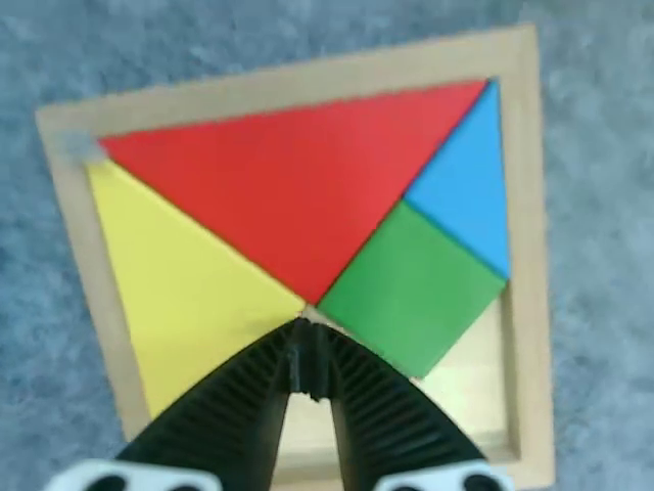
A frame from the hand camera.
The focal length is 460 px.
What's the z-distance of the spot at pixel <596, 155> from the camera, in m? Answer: 0.119
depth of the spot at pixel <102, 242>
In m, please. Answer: 0.123
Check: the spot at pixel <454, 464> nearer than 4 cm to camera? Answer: No
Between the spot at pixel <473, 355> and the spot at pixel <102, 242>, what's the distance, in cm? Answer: 10.4
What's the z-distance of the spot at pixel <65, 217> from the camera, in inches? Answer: 4.8
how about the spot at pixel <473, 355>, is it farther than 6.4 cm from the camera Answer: Yes
